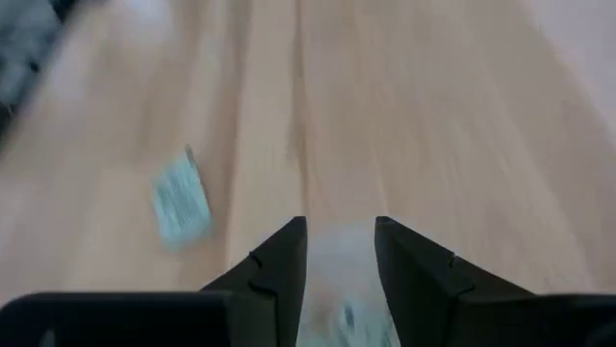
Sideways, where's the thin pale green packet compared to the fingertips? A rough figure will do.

Left 9cm

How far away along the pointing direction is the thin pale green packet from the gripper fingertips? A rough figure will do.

8cm

